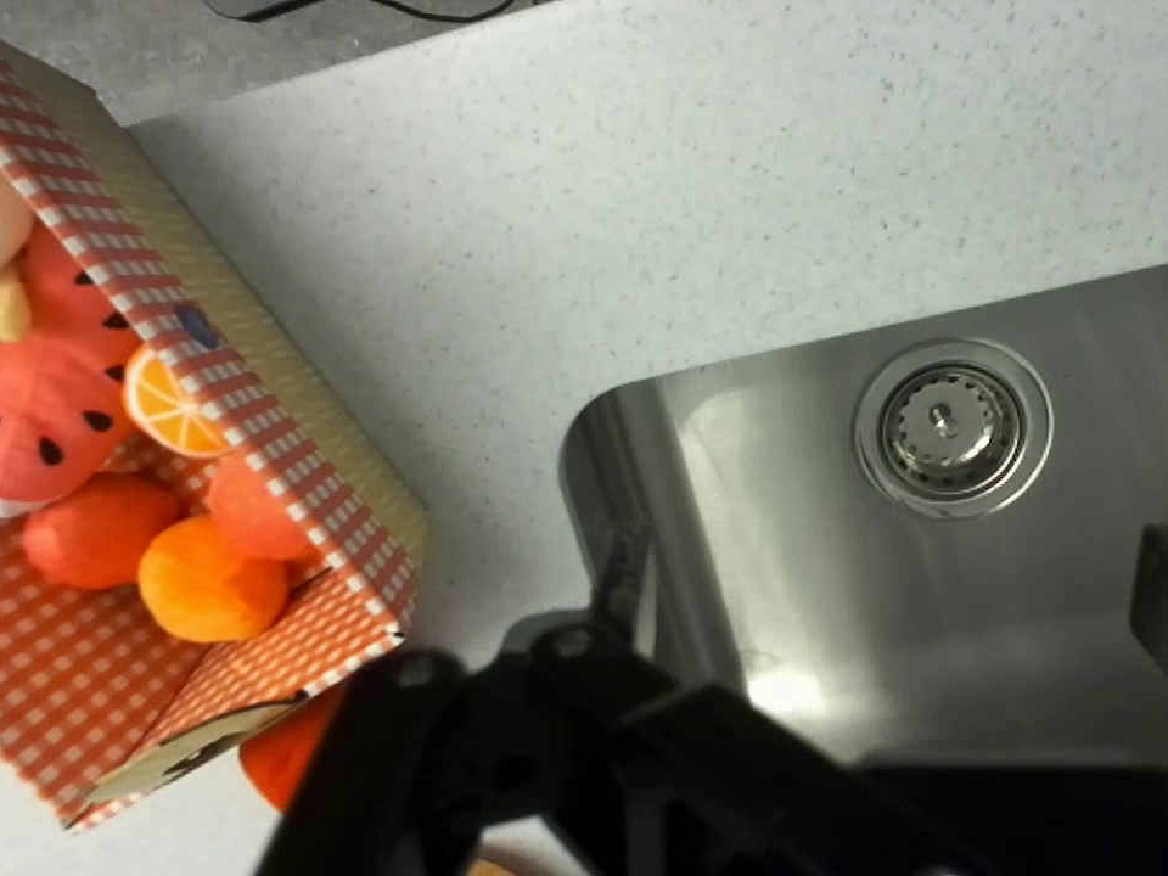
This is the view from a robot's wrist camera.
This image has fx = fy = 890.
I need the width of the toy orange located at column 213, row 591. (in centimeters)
About 5.9cm.
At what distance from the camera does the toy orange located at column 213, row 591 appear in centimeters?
About 37.1cm.
